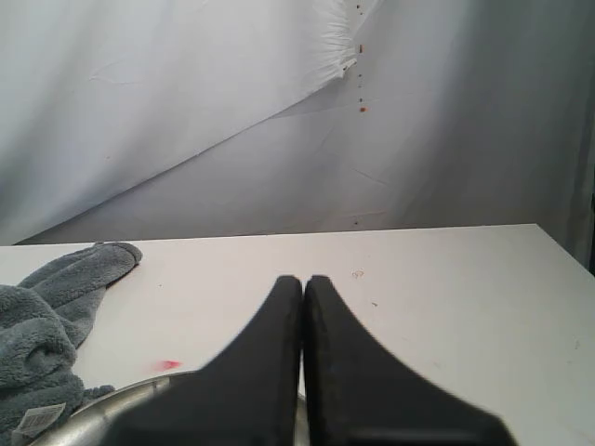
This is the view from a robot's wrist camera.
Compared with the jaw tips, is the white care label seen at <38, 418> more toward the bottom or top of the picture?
The white care label seen at <38, 418> is nearer the bottom of the picture than the jaw tips.
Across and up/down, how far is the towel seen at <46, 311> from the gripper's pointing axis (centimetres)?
You'd move 22.7 cm to the left and 16.6 cm down.
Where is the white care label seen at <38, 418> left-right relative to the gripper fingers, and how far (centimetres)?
Maybe 19.5 cm to the left.
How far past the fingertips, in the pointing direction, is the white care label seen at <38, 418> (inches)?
Around 6.8 in to go.
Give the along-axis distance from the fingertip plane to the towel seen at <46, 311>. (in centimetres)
Roughly 26.4 cm ahead of the tips.
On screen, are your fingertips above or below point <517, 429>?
The fingertips appear above point <517, 429> in the 2D image.
